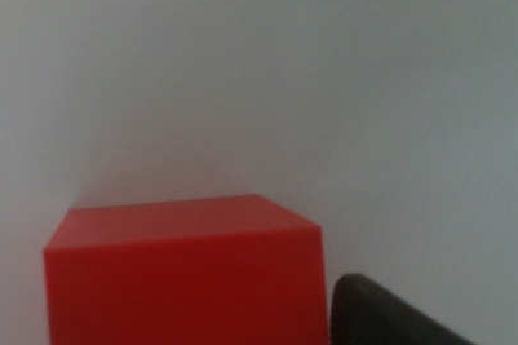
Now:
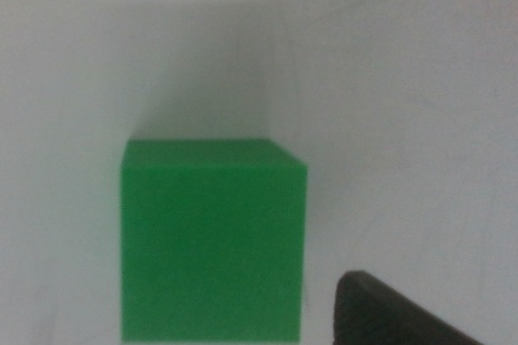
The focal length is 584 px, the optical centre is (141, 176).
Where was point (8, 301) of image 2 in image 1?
out of view
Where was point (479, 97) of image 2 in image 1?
out of view
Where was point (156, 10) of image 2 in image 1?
out of view
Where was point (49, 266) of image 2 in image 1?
out of view
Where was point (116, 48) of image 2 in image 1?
out of view
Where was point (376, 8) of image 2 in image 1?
out of view
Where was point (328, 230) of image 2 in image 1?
out of view
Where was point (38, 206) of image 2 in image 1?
out of view
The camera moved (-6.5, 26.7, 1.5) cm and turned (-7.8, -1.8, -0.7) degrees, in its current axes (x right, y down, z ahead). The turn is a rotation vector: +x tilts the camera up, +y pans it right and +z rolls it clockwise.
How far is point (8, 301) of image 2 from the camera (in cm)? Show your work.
In image 1: out of view, so can't triangulate
Depth by eye ≈ 20.8 cm
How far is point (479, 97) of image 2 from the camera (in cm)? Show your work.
In image 1: out of view, so can't triangulate
Depth by eye ≈ 19.6 cm
